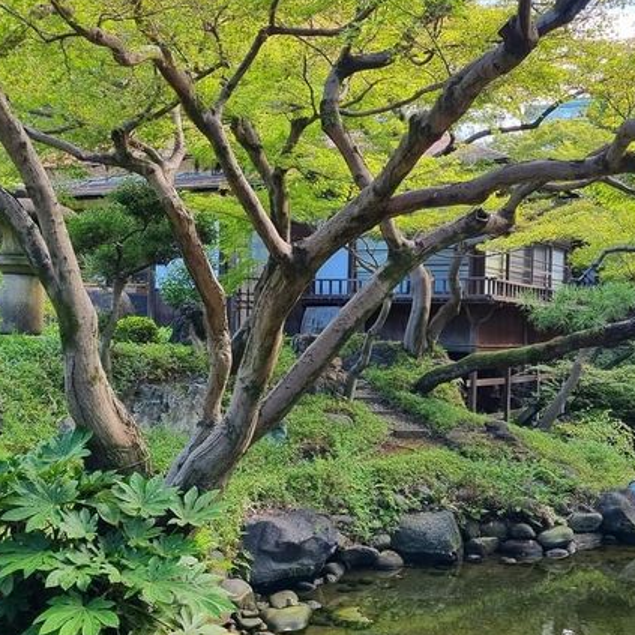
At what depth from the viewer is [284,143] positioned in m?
9.69

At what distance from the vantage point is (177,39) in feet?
20.7

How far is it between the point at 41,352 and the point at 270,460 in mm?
4111

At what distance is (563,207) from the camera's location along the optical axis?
1509 centimetres

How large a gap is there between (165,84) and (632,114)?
5.54m

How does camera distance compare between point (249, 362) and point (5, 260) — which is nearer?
point (249, 362)

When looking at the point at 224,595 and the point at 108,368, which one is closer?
the point at 224,595

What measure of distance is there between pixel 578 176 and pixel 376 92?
3644 mm

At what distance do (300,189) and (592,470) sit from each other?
6718 millimetres

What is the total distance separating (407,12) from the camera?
19.3 feet

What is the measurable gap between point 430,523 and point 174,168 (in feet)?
18.7

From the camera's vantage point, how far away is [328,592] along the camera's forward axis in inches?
350

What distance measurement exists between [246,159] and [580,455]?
754 cm

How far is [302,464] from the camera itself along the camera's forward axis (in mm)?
10720

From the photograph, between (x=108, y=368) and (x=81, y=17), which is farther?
(x=108, y=368)

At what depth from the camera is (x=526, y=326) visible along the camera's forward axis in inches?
797

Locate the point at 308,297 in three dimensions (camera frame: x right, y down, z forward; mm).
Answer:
(-215, -472, 18958)

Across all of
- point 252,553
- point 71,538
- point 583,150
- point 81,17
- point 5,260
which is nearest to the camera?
point 71,538

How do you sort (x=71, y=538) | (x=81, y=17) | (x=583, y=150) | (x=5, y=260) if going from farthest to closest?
1. (x=5, y=260)
2. (x=583, y=150)
3. (x=81, y=17)
4. (x=71, y=538)

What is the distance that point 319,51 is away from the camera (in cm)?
804

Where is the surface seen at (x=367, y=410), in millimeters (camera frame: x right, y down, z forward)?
(891, 1673, 13781)

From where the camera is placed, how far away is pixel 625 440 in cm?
1559

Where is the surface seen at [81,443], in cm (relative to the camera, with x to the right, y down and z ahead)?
(-168, 90, 555)
